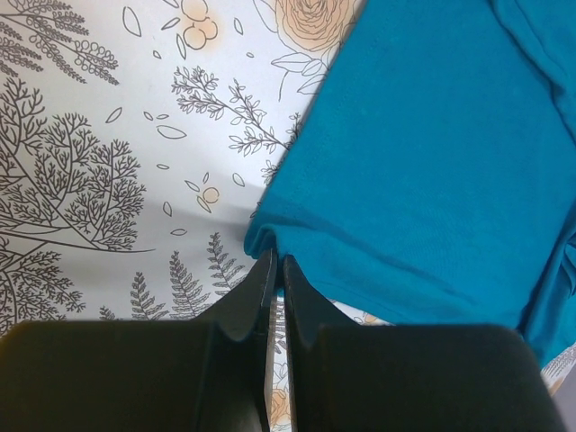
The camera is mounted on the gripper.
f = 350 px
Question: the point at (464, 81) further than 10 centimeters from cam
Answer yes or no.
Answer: yes

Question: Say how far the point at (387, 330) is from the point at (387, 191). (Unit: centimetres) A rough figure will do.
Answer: 18 centimeters

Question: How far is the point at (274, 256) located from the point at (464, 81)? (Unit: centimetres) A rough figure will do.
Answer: 16 centimeters

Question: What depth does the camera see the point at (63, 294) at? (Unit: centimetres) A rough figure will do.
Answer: 14 centimeters

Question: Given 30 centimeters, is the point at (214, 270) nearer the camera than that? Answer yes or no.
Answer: yes

